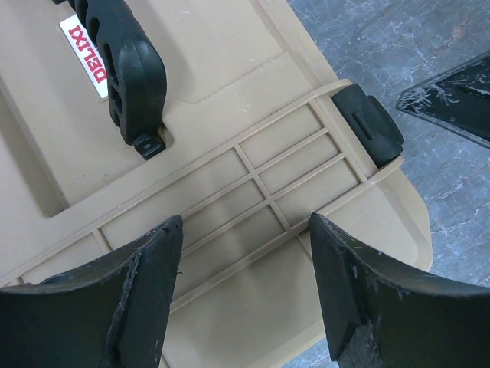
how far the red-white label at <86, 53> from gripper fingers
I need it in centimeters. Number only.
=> 14.7
